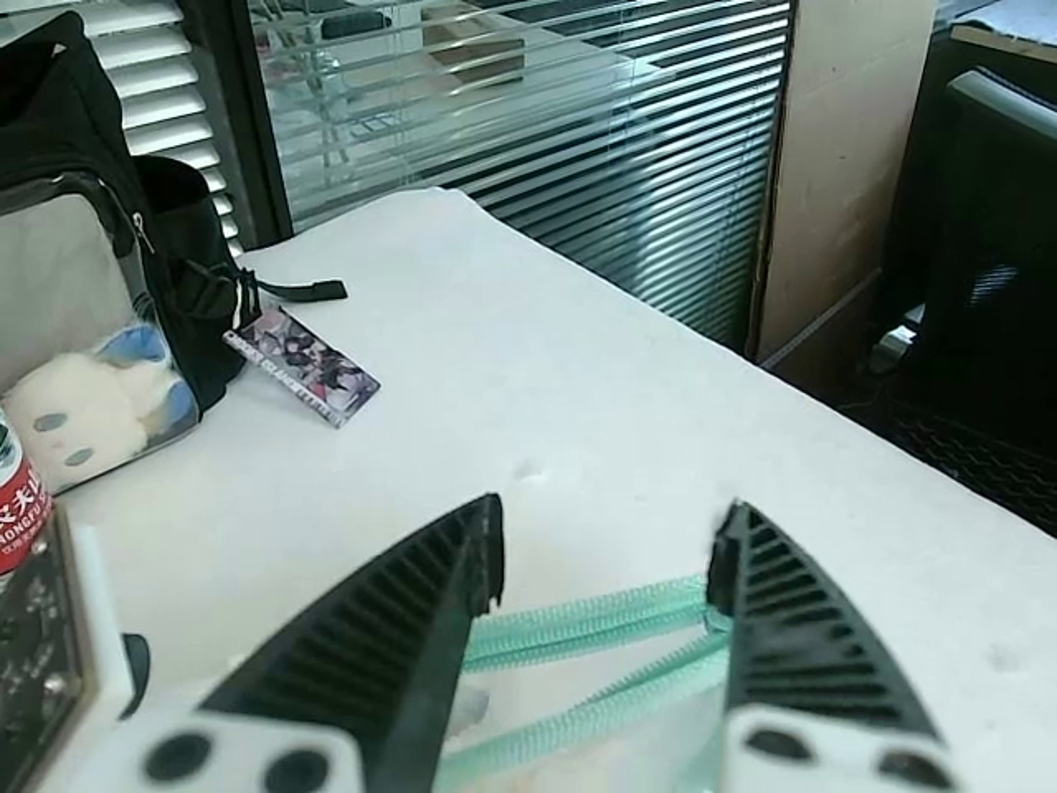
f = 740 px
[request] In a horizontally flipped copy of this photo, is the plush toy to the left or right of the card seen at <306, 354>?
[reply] Right.
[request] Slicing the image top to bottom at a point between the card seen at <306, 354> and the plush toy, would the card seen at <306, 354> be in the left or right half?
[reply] Right.
